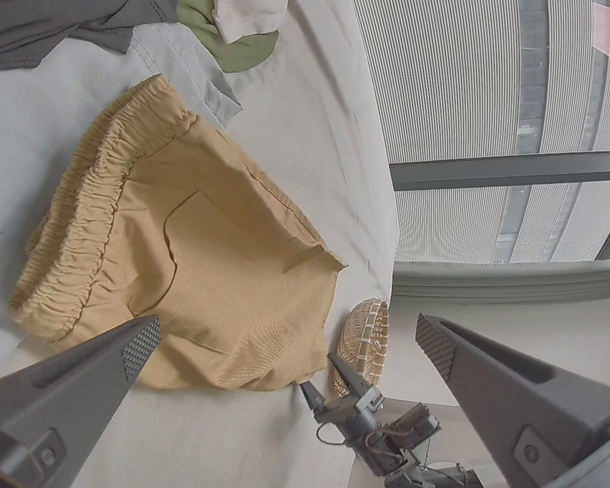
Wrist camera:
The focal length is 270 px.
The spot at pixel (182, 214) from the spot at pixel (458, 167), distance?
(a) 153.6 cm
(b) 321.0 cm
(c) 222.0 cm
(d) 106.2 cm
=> (a)
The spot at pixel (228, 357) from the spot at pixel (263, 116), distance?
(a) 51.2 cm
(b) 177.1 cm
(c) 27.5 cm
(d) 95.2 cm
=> (c)
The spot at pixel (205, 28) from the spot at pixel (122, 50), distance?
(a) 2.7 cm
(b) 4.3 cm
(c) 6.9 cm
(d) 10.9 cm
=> (d)
